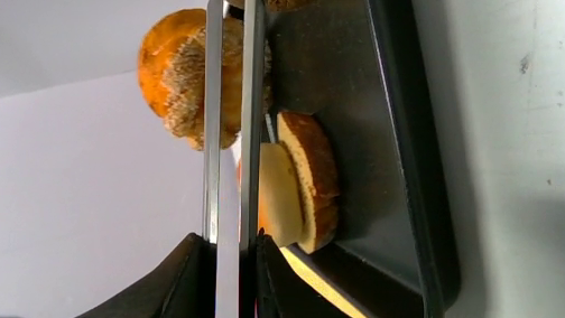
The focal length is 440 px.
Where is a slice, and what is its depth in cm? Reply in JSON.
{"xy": [300, 134], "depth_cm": 30.5}
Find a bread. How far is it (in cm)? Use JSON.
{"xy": [172, 54], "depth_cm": 35.7}
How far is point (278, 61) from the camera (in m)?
0.382
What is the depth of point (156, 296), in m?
0.089
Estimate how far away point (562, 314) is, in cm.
13.4
